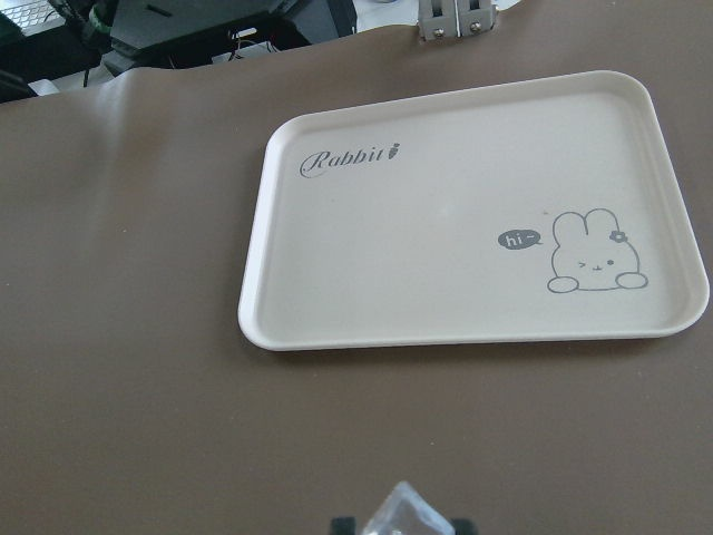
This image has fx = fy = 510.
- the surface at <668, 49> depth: 0.411 m.
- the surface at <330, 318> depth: 0.371 m.
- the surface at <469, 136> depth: 0.418 m.
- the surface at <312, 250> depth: 0.404 m.
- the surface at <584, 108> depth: 0.402 m.
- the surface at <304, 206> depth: 0.427 m.
